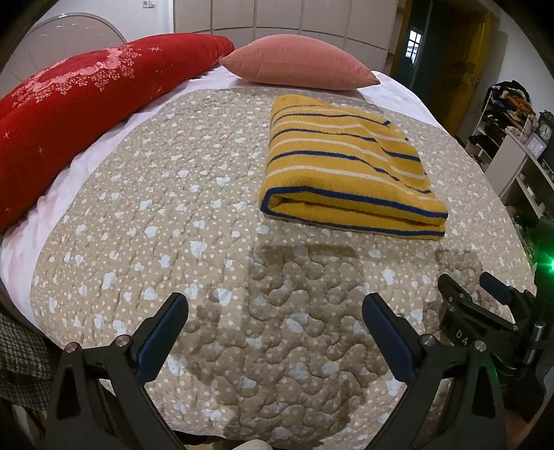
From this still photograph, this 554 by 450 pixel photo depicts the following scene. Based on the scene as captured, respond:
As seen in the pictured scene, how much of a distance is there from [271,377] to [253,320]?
0.045m

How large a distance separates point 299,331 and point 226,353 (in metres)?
0.056

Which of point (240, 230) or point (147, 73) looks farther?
point (147, 73)

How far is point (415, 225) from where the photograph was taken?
0.624 feet

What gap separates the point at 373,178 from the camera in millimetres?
168

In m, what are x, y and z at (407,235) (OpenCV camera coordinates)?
(0.141, 0.003, 0.196)

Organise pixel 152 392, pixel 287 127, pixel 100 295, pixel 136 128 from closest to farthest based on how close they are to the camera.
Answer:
pixel 152 392, pixel 100 295, pixel 287 127, pixel 136 128

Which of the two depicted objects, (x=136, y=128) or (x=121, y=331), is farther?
(x=136, y=128)

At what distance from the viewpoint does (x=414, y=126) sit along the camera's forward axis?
429 mm

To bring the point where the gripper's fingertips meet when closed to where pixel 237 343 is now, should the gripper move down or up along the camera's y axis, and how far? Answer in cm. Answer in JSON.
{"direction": "down", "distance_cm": 4.5}

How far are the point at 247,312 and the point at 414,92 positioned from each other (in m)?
3.565

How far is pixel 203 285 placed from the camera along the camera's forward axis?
15.9cm

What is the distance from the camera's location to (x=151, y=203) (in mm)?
212

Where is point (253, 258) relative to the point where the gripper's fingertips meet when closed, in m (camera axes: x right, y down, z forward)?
(-0.018, -0.013, 0.046)

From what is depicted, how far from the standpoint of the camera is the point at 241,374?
4.89 inches

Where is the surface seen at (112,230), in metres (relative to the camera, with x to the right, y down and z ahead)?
(-0.176, -0.002, 0.182)

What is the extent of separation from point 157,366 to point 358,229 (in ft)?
0.630

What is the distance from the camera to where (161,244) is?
17.8 centimetres

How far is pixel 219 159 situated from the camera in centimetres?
26.8

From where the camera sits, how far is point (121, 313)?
0.133 m

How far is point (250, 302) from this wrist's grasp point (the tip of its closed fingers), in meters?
0.036

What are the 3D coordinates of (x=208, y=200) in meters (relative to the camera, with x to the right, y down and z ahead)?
(-0.071, -0.034, 0.218)

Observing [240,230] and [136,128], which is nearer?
[240,230]

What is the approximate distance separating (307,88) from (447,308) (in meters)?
0.616

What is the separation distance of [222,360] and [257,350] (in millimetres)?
27

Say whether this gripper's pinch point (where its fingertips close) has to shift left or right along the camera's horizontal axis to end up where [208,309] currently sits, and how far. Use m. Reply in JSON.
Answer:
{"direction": "left", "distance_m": 0.050}

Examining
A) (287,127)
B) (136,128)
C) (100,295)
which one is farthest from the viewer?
(136,128)
